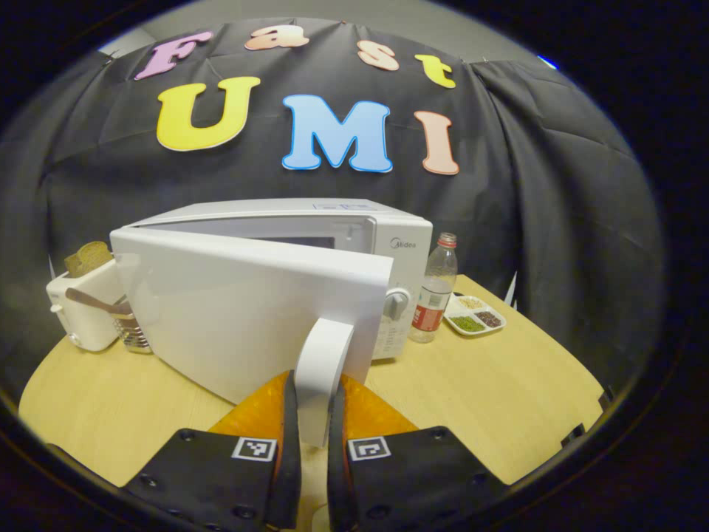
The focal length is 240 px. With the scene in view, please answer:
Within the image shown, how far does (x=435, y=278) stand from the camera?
0.401 meters

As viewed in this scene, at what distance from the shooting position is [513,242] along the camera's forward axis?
37.21 inches

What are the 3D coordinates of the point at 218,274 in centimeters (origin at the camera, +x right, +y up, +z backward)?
(-9.3, -0.6, -14.3)

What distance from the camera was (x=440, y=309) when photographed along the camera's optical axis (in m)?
0.425

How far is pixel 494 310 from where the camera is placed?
1.835 ft

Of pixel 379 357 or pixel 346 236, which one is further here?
pixel 379 357

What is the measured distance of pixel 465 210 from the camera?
84.3 cm

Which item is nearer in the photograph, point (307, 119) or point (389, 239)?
point (389, 239)

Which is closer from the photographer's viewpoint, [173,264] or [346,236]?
[173,264]

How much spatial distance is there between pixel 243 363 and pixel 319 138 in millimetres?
725

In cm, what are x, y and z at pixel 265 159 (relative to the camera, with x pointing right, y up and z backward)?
(-25.6, 37.4, -61.3)

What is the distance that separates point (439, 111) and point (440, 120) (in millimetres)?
54

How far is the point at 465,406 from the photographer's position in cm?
28.9

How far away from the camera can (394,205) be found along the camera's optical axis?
77.3cm

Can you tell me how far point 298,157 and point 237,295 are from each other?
64.7 cm

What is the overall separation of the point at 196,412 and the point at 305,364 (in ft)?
0.931

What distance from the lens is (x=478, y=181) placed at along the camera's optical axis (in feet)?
2.716

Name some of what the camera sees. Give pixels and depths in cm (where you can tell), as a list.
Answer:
- small white toaster (83, 310)
- round wooden table (505, 399)
- boxy white microwave oven (312, 222): 26.9 cm
- clear plastic bottle (434, 295)
- divided white dish (474, 315): 54.9 cm
